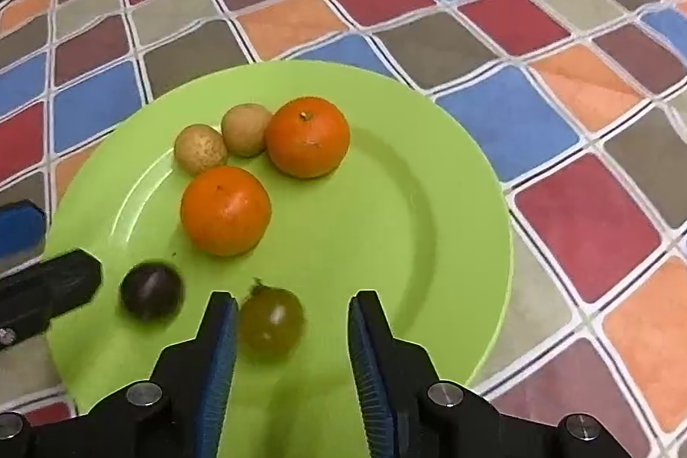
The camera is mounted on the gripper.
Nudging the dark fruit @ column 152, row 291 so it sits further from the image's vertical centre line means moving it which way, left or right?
left

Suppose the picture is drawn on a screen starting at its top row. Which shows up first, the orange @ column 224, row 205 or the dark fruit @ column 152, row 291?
the orange

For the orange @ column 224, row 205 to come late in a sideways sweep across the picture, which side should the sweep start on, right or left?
right

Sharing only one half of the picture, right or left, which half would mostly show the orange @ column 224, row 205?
left

